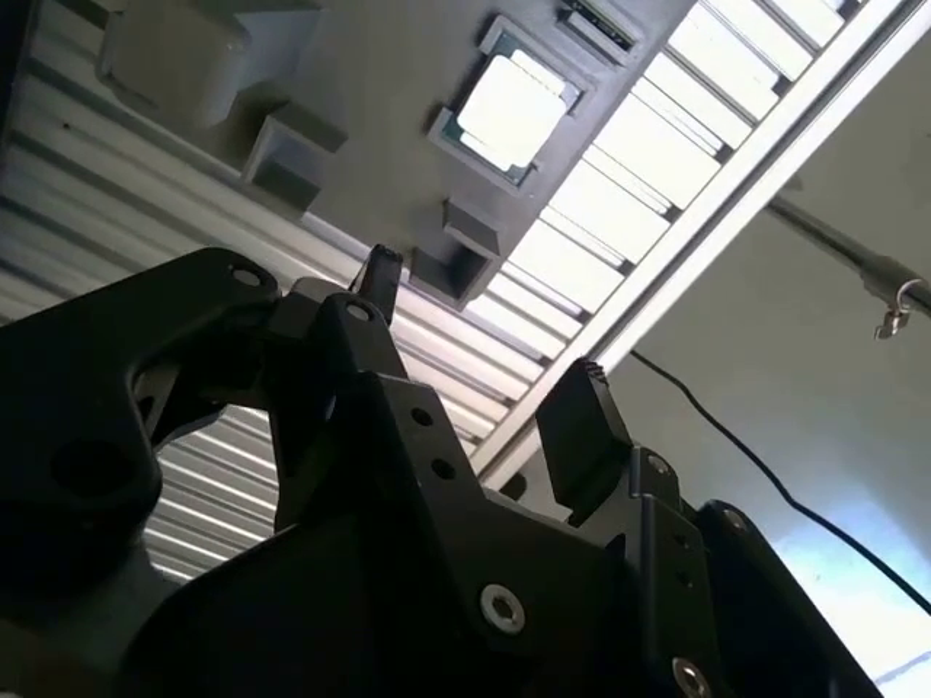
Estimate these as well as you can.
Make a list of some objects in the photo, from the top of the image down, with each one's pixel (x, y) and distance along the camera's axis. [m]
1. white square part: [517, 103], 0.273 m
2. gray metal pipe: [890, 281], 0.454 m
3. metal hook: [896, 316], 0.458 m

